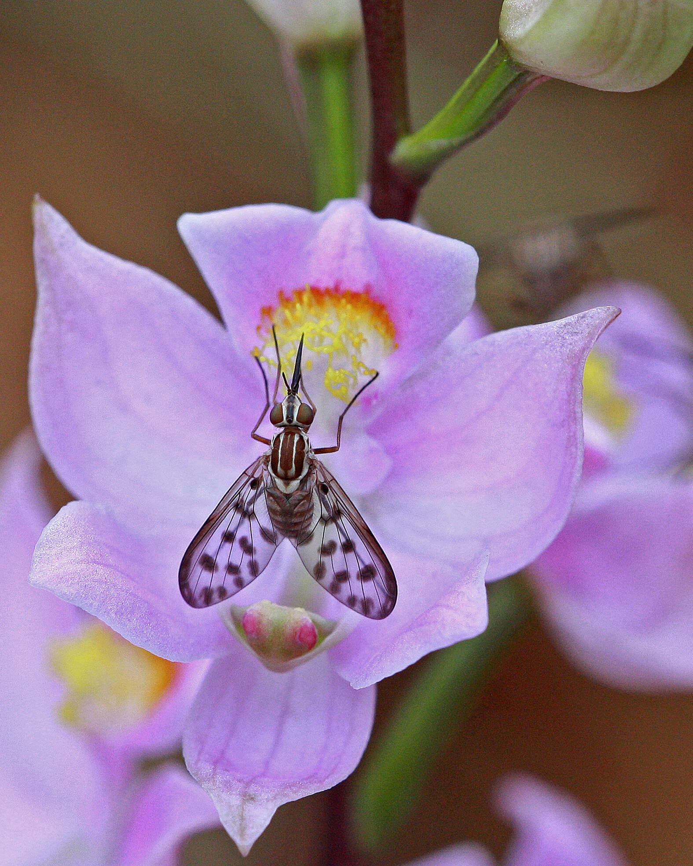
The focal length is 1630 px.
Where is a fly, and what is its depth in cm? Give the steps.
Position in the image: (290, 516)
Edge pixels: (275, 334), (337, 599)
Size in pixels = sqrt((337 - 275)^2 + (599 - 334)^2) = 272 px
Actual size ≈ 1.2 cm
Depth = focal length * actual size / size in pixels = 1630 * 1.2 / 272 = 7.2 cm
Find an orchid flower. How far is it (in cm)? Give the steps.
Position in the image: (399, 465)
Edge pixels: (243, 849), (316, 216)
Size in pixels = sqrt((316 - 243)^2 + (849 - 216)^2) = 637 px
Actual size ≈ 2.8 cm
Depth = focal length * actual size / size in pixels = 1630 * 2.8 / 637 = 7.2 cm
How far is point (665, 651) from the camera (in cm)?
8.9
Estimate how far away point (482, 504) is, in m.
0.072
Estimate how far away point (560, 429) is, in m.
0.068
